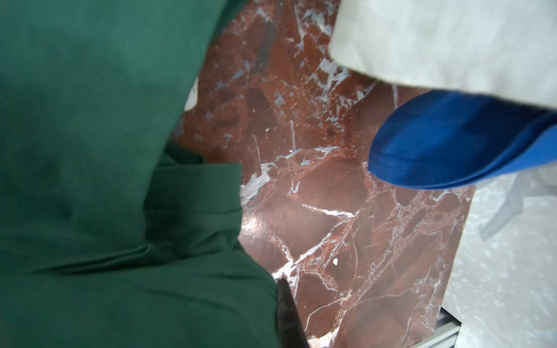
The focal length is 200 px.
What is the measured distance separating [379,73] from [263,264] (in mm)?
146

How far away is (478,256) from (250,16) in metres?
0.42

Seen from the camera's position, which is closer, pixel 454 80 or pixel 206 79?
pixel 454 80

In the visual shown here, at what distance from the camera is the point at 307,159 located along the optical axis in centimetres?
15.2

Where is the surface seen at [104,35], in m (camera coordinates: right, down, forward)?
(-0.071, -0.056, 0.084)

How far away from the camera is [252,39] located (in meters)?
0.12

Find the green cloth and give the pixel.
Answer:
(90, 180)

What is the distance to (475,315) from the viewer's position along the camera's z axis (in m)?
0.31

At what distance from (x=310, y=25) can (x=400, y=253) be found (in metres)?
0.23

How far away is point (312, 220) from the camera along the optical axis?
169mm

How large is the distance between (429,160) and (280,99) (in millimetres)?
99

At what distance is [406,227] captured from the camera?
8.45 inches

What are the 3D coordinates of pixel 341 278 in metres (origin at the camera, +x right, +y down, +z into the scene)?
(0.072, 0.100, 0.201)

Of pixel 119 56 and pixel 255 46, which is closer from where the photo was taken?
pixel 119 56

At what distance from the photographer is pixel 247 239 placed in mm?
153

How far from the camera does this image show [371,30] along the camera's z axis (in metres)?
0.07

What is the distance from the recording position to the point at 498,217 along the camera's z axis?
0.27 metres
